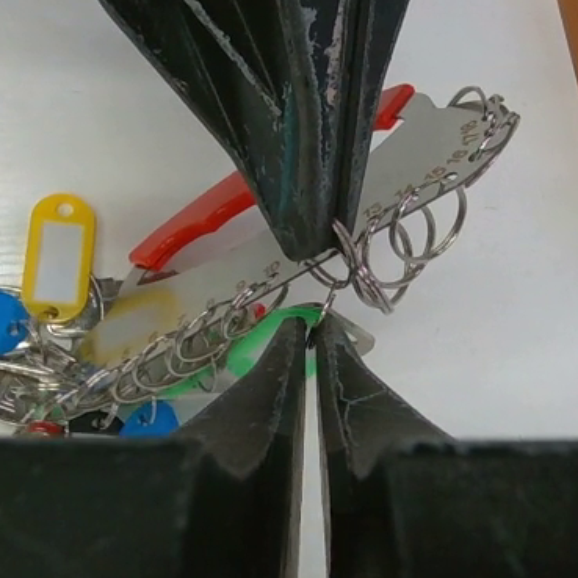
**Question:** If a marble started at the yellow tag at (x=63, y=221) and rolled straight toward the right edge of the photo, would it cross the photo's centre line?
**Answer:** yes

**Question:** Turning the image 90 degrees counterclockwise, in which half would the yellow tag at (x=63, y=221) land, top or bottom?
**Answer:** bottom

